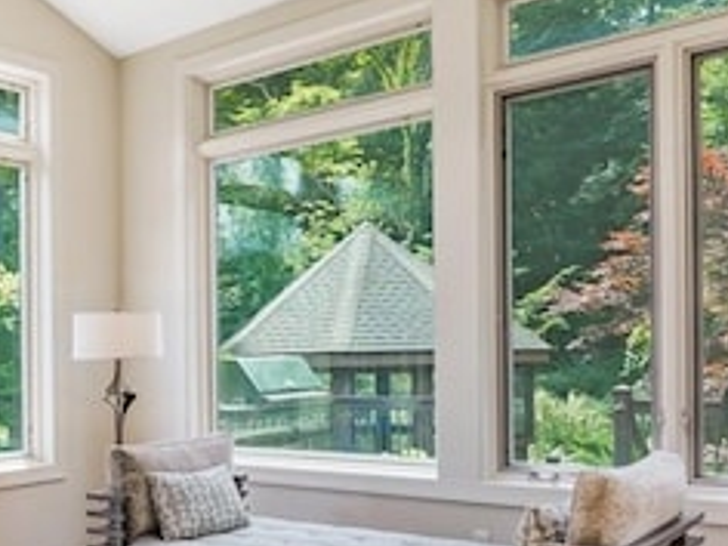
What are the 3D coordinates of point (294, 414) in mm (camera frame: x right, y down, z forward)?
(-390, 773, 5053)

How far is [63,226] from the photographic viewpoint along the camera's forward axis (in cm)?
510

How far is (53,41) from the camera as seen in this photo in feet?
16.9

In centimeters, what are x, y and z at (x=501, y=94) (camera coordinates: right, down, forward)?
(56, -79, 455)

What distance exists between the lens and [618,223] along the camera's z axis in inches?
169

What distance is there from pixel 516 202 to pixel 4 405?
112 inches

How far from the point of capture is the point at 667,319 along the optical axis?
410 cm

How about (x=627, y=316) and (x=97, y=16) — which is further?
(x=97, y=16)

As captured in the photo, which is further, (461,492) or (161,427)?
(161,427)

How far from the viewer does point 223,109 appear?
5411 mm

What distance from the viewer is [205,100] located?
544 centimetres

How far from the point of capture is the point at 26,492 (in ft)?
15.5

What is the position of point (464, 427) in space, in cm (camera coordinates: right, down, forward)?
(42, 71, 438)

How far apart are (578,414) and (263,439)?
66.1 inches

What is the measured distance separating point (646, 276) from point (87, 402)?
2.96 meters

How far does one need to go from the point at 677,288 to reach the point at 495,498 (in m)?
1.13

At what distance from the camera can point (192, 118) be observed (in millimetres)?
5371

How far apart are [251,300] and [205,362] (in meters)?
0.44

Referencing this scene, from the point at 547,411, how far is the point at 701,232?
947mm

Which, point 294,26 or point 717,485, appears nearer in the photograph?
point 717,485

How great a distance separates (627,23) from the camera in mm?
4307
